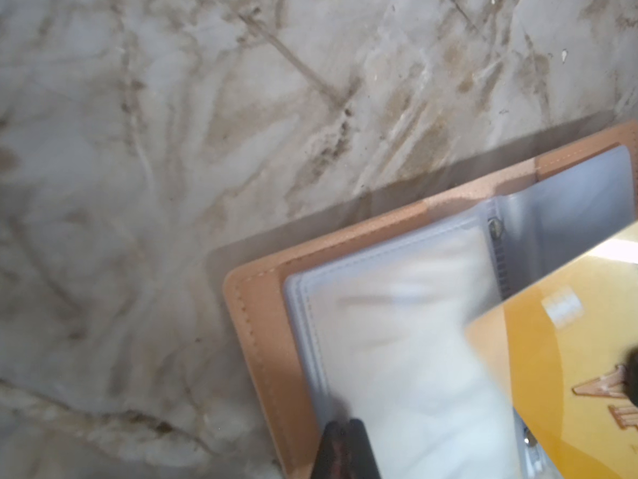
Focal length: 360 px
### Which way and how far, horizontally and vertically, to line the fingers up with the peach-pink card holder at (259, 324), in centimeters? Reply in plain English.
In the plane normal to the approach direction, the tool must move to align with the peach-pink card holder at (259, 324) by 2.1 cm to the left and 2.8 cm up.

